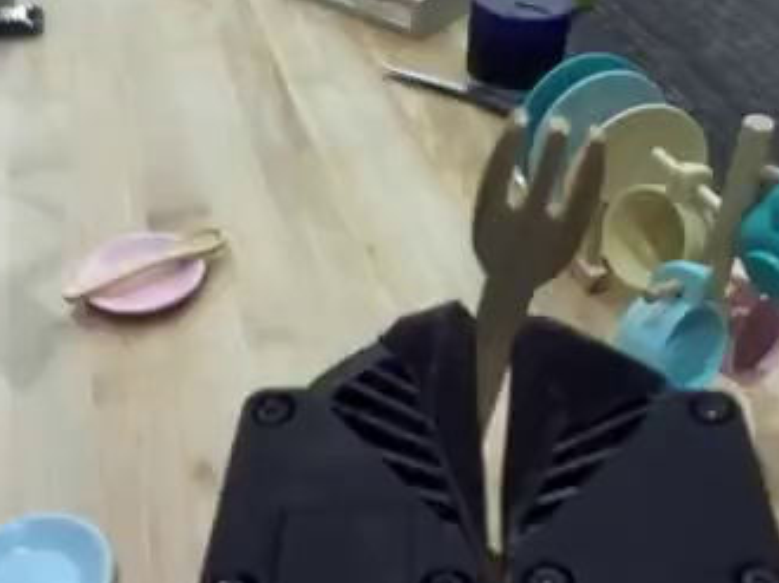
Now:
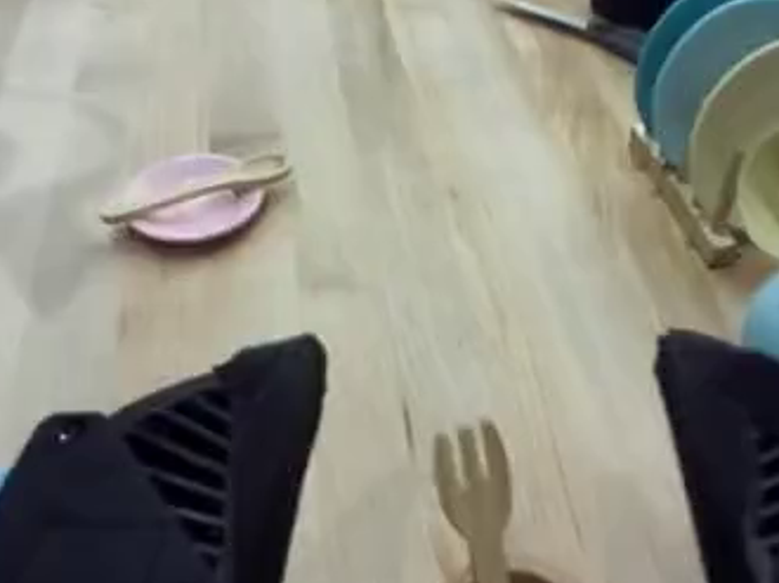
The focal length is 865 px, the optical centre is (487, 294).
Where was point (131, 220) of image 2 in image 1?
[89, 297]
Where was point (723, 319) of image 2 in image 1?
[601, 333]
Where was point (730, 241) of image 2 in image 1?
[602, 270]
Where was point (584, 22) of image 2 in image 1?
[463, 86]
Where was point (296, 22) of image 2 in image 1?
[206, 101]
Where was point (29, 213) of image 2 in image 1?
out of view
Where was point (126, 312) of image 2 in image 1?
[97, 379]
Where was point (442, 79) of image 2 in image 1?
[346, 146]
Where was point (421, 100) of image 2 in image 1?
[329, 166]
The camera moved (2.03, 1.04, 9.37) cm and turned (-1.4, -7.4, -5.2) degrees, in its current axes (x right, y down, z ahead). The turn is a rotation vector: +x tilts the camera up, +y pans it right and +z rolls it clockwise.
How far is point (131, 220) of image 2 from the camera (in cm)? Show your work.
Same point in image 1: (89, 297)
Lens distortion: small
With the camera's turn undone = (89, 297) rotated by (1.4, 7.4, 5.2) degrees = (219, 247)
Parallax in x = 219 − 131 = 88 px
Pixels from centre = 219 − 487 = -268 px
Depth = (focal length × move right − pixels from centre × move ahead) / parallax = (865 × 2.03 − (-268) × 9.37) / 88 = (1755.95 − (-2511.16)) / 88 = 4267.11 / 88 = 48.5 cm
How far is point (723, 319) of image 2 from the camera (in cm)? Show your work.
Same point in image 1: (601, 333)
Lens distortion: small
With the camera's turn undone = (601, 333) rotated by (1.4, 7.4, 5.2) degrees = (714, 328)
Parallax in x = 714 − 723 = -9 px, too small to triangulate
Depth ≈ 46.7 cm
